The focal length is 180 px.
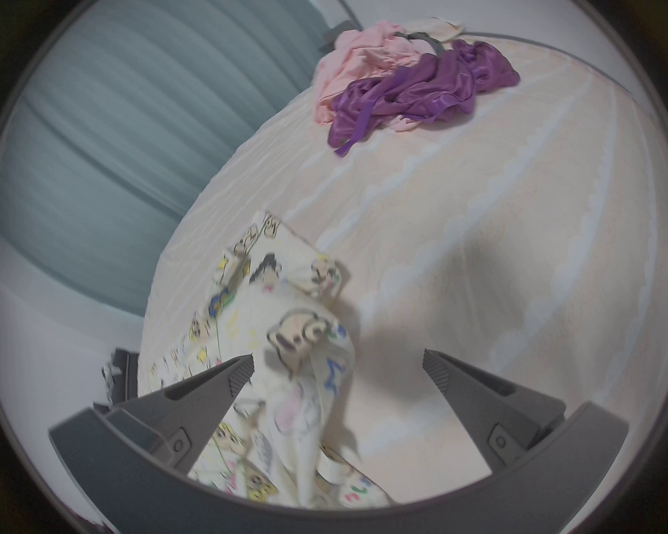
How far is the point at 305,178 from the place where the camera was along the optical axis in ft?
0.782

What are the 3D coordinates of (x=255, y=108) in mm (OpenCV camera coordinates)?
(-512, -1045, 880)

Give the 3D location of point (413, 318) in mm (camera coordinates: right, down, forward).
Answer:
(50, 32, 106)

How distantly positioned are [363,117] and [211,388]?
0.287m

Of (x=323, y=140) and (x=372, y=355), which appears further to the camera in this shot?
(x=323, y=140)

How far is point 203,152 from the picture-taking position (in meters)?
0.912

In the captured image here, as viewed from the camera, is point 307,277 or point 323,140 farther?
point 323,140

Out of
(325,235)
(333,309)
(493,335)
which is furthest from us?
(325,235)

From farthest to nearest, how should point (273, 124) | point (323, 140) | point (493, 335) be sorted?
point (273, 124) → point (323, 140) → point (493, 335)

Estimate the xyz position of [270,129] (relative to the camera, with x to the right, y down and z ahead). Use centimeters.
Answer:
(-24.0, -52.4, 56.0)

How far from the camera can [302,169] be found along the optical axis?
10.11 inches

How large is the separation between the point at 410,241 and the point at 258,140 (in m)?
0.755

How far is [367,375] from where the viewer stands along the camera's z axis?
105 mm

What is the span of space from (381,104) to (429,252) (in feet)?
0.626

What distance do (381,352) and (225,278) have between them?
7.35 inches

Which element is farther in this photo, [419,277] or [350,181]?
[350,181]

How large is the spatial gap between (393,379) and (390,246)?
93 millimetres

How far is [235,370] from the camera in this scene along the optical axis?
2.82 inches

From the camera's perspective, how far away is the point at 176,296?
15.08 inches

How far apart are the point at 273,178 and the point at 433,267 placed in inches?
12.15

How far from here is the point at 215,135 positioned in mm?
878

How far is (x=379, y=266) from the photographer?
13.1 cm

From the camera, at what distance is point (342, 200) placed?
18.1 cm
